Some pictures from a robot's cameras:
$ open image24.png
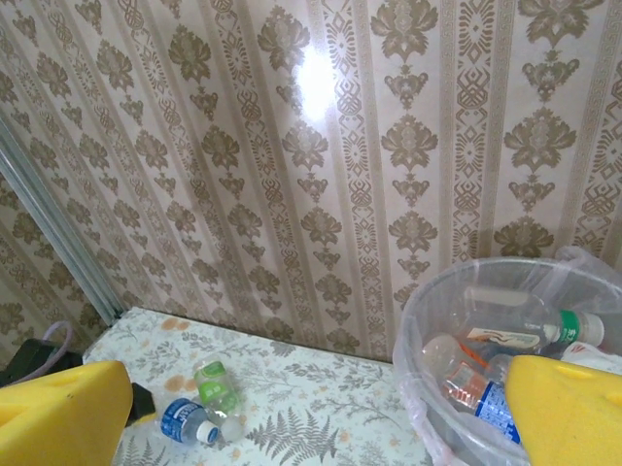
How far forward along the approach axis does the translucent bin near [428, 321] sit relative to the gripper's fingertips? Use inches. 11.7 in
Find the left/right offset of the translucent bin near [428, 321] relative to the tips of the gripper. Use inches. 5.4 in to the right
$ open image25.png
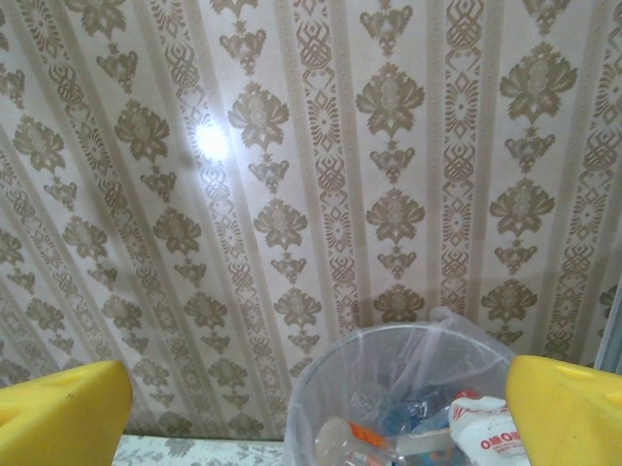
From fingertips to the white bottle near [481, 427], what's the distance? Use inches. 13.5 in
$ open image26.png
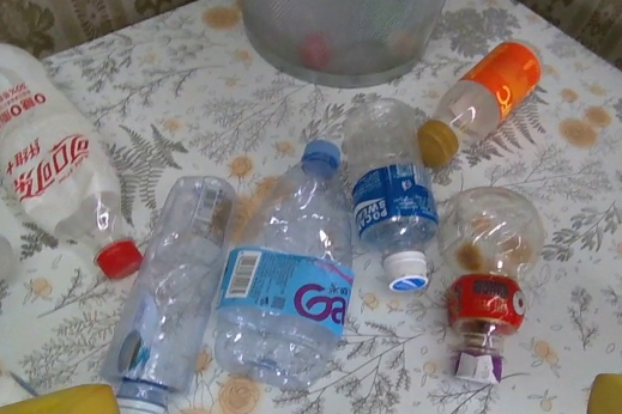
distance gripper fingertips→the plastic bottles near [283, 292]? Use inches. 8.7 in
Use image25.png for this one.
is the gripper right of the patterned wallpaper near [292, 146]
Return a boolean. true
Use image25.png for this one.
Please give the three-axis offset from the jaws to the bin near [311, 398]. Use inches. 0.1 in to the left, then 11.2 in down, then 9.6 in forward
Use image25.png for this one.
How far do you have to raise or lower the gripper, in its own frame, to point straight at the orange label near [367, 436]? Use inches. 12.9 in down
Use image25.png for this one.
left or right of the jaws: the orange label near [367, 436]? right
